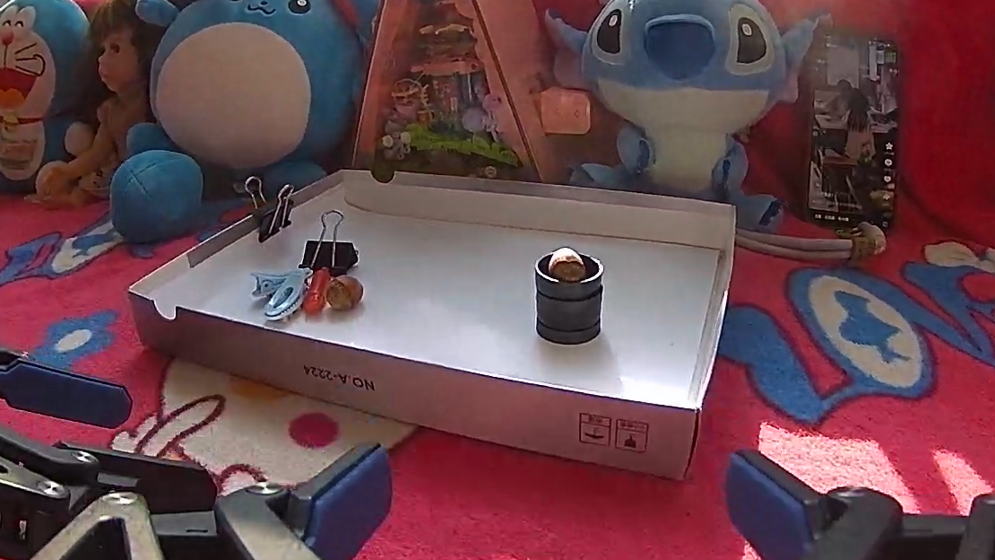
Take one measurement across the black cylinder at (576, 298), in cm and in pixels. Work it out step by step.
Actual size ≈ 3.2 cm
Edges: (536, 298), (601, 298)
Size in the image = 601 - 536 = 65 px
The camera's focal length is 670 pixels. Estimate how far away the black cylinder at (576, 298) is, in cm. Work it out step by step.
Depth = focal length × actual size / size in the image = 670 × 3.2 / 65 = 33.0 cm
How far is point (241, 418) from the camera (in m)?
0.273
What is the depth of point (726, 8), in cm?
41.7
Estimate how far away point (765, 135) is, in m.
0.510
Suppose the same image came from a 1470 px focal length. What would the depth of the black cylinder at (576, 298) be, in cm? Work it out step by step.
Depth = focal length × actual size / size in the image = 1470 × 3.2 / 65 = 72.4 cm
